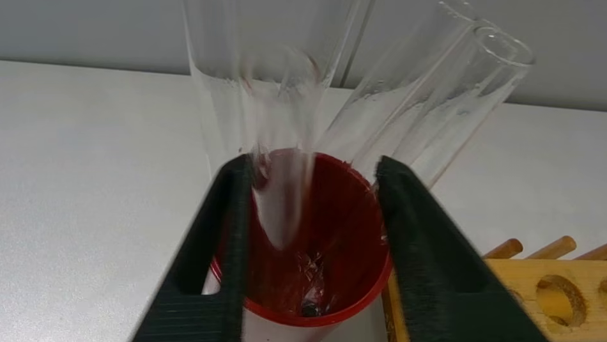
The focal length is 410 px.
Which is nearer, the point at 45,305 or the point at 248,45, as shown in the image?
the point at 45,305

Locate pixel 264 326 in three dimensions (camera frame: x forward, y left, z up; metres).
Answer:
(0.159, 0.016, -0.061)

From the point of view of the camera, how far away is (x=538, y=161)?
1.133 ft

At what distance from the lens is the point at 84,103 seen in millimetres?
296

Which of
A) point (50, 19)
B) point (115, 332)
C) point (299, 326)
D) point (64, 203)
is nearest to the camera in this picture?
point (299, 326)

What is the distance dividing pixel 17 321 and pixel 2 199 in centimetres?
8.1

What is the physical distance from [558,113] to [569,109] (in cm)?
1.5

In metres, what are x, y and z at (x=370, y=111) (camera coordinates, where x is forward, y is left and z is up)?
(0.341, -0.054, 0.048)

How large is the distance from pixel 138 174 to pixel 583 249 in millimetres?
318

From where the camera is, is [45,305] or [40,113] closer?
[45,305]

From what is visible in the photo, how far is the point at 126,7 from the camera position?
0.28 m

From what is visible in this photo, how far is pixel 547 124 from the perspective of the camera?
372mm

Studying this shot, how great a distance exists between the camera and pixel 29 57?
30.9 centimetres

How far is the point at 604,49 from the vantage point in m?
0.34

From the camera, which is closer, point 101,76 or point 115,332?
point 115,332

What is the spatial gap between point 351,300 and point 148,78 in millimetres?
240

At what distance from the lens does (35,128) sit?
0.909 feet

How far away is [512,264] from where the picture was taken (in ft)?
0.60

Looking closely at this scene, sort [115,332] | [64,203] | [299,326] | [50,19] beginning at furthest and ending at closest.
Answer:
[50,19]
[64,203]
[115,332]
[299,326]

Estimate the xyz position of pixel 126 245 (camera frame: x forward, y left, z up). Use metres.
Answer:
(0.244, 0.108, -0.046)

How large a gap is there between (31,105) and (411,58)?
0.29 m

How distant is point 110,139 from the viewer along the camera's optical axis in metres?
0.28
